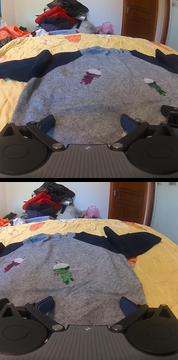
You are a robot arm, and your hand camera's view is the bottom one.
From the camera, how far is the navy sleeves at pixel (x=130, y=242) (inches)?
Roughly 10.8 inches.
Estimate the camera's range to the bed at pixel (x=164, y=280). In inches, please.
About 7.2 inches.
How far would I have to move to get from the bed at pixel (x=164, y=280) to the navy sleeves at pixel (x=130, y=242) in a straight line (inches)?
Around 5.8 inches, point to point.
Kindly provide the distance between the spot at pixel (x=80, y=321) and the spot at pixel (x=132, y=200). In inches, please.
It's about 100.1 inches.
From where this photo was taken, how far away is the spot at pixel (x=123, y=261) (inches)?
It's about 8.0 inches away.
